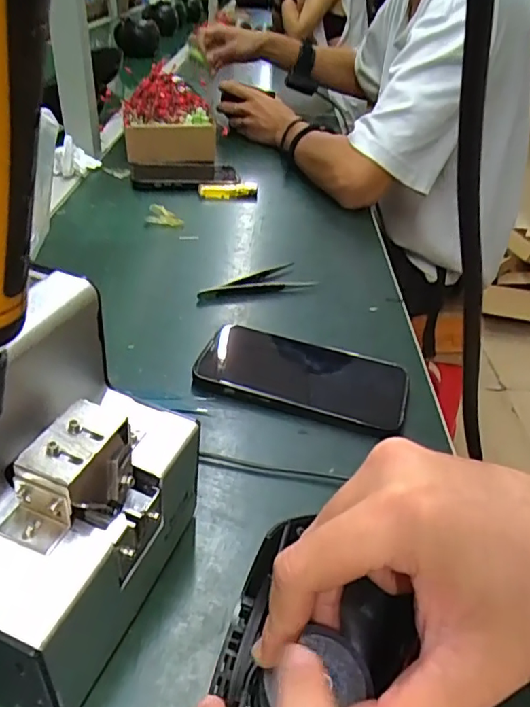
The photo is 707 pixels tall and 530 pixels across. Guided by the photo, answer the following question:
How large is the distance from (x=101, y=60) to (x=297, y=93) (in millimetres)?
450

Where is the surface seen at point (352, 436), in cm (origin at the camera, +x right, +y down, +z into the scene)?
(6.3, 5.9, 38.5)

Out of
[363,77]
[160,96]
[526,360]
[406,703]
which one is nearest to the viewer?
[406,703]

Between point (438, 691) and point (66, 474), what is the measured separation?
0.152 metres

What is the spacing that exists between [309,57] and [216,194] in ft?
2.114

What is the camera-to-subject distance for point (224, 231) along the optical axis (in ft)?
2.110

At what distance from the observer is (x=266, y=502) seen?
334 mm

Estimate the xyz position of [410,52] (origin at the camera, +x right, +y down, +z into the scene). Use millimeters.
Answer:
(193, -400, 717)

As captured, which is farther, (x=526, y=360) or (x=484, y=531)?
(x=526, y=360)

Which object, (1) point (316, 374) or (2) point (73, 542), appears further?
(1) point (316, 374)

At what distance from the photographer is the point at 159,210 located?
64.4 centimetres

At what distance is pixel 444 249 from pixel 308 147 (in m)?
0.318

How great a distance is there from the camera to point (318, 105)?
1243mm

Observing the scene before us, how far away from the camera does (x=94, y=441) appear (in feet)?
0.735

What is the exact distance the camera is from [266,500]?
1.099 feet

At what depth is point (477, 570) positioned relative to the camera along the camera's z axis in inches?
6.94

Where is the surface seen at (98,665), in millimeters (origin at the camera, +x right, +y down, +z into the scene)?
(-77, 144, 249)

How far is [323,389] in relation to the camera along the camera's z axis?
40.4 centimetres

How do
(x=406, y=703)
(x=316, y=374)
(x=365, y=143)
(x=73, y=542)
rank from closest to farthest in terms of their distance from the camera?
(x=406, y=703), (x=73, y=542), (x=316, y=374), (x=365, y=143)

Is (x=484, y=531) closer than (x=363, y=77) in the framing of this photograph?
Yes

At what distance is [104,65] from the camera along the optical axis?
123.2cm

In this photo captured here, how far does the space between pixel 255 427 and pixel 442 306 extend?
77.5cm

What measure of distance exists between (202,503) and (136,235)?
384 millimetres
